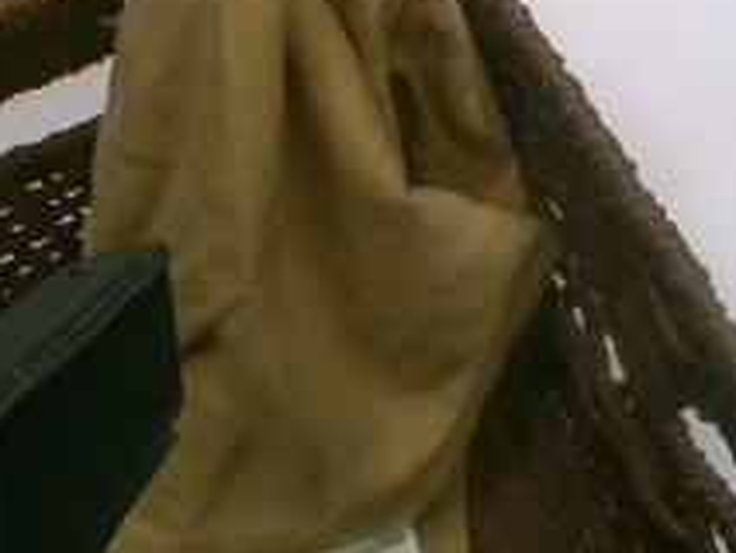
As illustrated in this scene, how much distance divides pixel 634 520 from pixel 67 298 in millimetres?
187

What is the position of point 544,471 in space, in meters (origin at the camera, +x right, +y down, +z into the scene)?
(0.055, 0.060, 0.232)

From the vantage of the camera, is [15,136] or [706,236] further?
[15,136]

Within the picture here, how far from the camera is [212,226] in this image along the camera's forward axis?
13.4 centimetres

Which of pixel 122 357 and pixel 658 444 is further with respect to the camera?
pixel 658 444

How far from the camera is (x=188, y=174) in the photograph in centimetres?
14.1

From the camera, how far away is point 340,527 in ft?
0.597

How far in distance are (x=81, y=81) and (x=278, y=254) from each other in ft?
0.766

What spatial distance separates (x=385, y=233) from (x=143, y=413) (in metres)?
0.070

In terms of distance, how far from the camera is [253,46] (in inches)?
4.93

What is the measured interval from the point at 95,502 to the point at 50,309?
0.020 m

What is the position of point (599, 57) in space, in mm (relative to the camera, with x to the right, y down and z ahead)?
(98, -92, 302)

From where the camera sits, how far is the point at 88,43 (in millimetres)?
200

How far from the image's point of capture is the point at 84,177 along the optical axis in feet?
0.806

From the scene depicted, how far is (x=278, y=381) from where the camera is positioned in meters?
0.145

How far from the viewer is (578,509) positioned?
0.226 meters

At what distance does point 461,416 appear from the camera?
0.186 m

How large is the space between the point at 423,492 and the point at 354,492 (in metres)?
0.029

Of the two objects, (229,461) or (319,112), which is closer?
(319,112)

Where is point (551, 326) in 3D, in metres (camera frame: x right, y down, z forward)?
(0.054, 0.015, 0.217)

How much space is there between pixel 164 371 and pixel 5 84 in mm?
142

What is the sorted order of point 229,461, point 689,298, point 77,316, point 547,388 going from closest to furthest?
point 77,316 → point 689,298 → point 229,461 → point 547,388

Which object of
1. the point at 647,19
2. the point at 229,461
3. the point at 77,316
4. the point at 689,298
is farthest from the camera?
the point at 647,19
